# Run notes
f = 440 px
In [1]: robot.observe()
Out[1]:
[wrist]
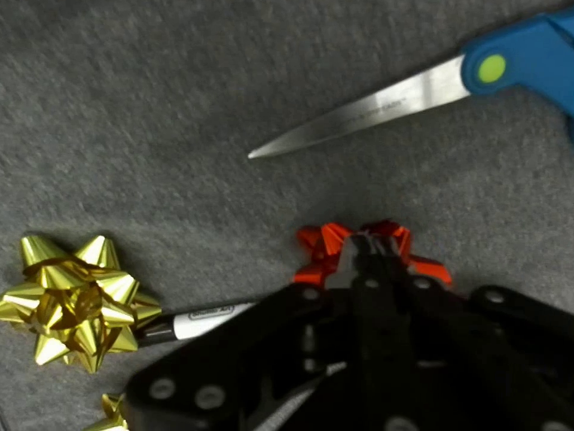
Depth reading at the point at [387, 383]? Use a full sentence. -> From the viewpoint of this photo, the point at [387, 383] is 0.078 metres away.
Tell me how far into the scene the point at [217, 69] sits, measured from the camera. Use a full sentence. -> Seen from the camera, the point at [217, 69] lies at a depth of 0.161 metres.
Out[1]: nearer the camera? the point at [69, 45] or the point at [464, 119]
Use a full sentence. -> Of the point at [69, 45] and the point at [464, 119], the lower depth value goes to the point at [69, 45].
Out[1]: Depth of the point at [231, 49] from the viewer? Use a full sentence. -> Looking through the camera, the point at [231, 49] is about 0.158 metres away.
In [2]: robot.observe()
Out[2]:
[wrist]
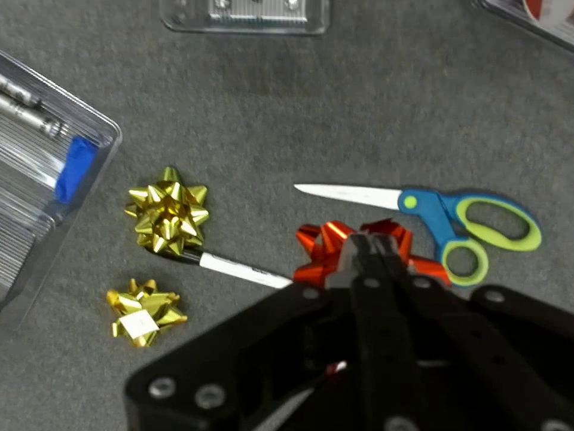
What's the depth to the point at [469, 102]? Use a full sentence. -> The estimated depth of the point at [469, 102] from the camera is 0.337 metres.
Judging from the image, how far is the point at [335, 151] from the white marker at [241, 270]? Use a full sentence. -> The white marker at [241, 270] lies at a distance from the point at [335, 151] of about 0.131 metres.
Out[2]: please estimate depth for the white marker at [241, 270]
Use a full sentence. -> The camera sees the white marker at [241, 270] at a depth of 0.385 metres.
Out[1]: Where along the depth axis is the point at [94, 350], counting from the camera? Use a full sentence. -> The distance between the lens and the point at [94, 350] is 0.200 metres.
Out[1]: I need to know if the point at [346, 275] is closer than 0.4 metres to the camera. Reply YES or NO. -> YES
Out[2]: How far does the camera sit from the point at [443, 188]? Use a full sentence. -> The distance between the lens and the point at [443, 188] is 0.359 metres.
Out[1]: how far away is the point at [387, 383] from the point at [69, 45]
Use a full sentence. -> The point at [387, 383] lies at a distance from the point at [69, 45] of about 0.149 metres.
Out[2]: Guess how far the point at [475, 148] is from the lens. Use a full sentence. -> The distance between the lens and the point at [475, 148] is 0.348 metres.
